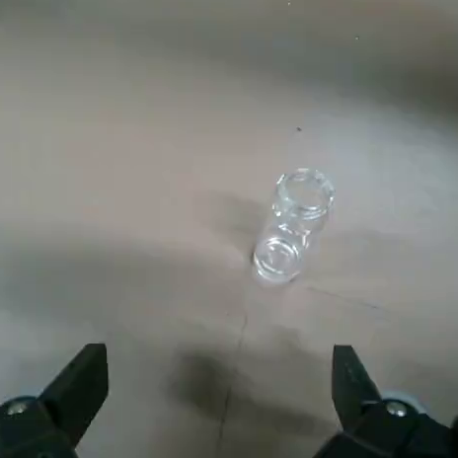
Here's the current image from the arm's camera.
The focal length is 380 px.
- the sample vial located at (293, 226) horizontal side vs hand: right
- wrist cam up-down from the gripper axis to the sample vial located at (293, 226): 0.044 m up
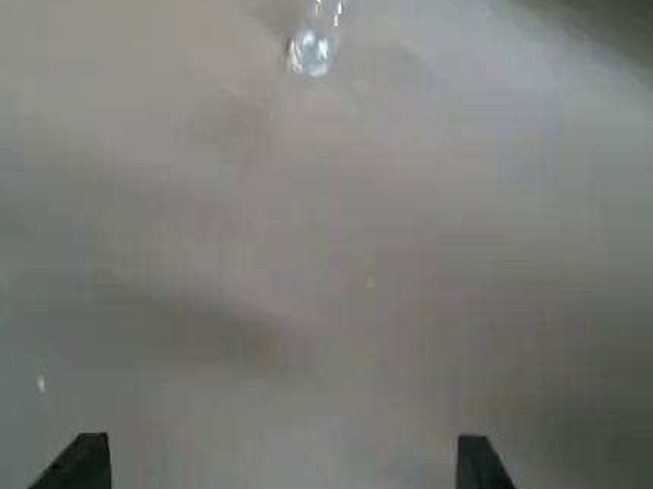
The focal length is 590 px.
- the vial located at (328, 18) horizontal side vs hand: right
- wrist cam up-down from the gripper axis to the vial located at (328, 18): 0.169 m up
